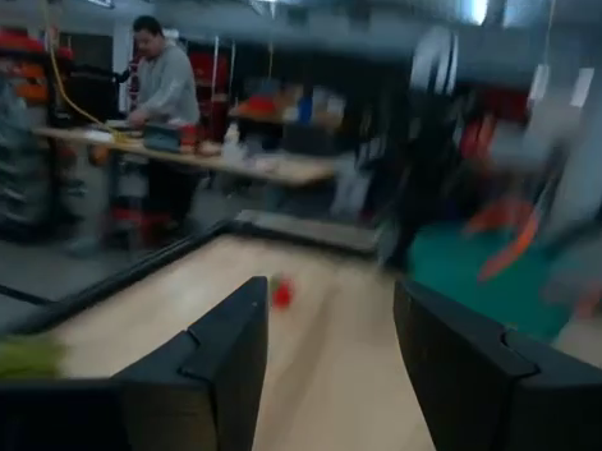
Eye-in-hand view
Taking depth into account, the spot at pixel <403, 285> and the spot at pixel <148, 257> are 586 millimetres apart.
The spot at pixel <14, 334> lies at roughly 395 millimetres from the camera.
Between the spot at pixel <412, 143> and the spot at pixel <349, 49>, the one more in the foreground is the spot at pixel <412, 143>.
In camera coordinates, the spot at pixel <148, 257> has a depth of 626 millimetres.
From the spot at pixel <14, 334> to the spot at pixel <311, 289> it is 375 millimetres.
